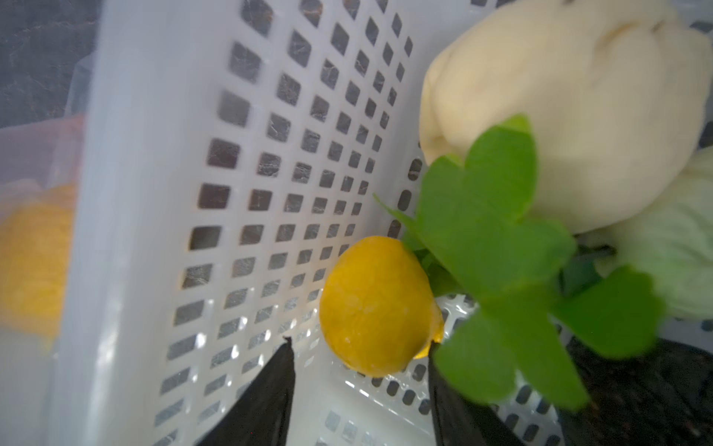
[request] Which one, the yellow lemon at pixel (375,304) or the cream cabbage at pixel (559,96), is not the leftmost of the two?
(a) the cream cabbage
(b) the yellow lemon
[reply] (a)
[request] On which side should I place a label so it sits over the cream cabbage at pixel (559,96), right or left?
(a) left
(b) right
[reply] (b)
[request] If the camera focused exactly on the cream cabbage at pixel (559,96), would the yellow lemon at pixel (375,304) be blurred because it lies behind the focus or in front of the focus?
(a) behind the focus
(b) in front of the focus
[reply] (a)
